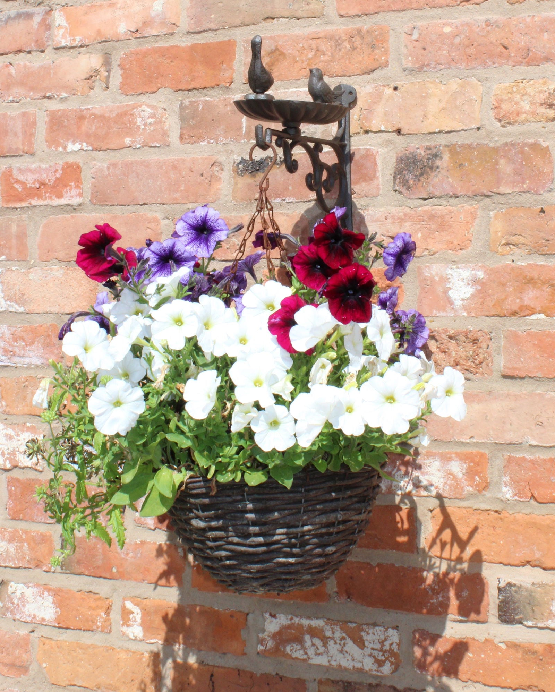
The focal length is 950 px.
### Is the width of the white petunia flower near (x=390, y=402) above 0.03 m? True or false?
True.

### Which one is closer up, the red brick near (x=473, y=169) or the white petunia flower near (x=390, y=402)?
The white petunia flower.

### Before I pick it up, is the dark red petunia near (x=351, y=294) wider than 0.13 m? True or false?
False.

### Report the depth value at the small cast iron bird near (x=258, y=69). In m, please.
Approximately 1.266 m.

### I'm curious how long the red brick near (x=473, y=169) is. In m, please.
Approximately 0.246 m.

